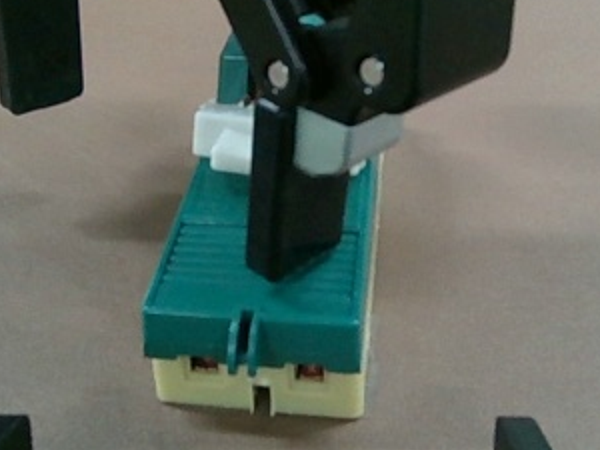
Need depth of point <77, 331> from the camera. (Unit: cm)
18.7
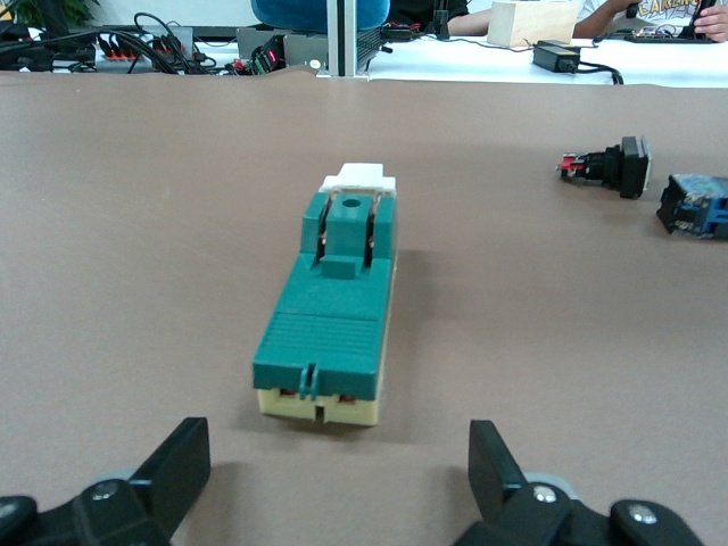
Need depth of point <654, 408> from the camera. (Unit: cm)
17.1
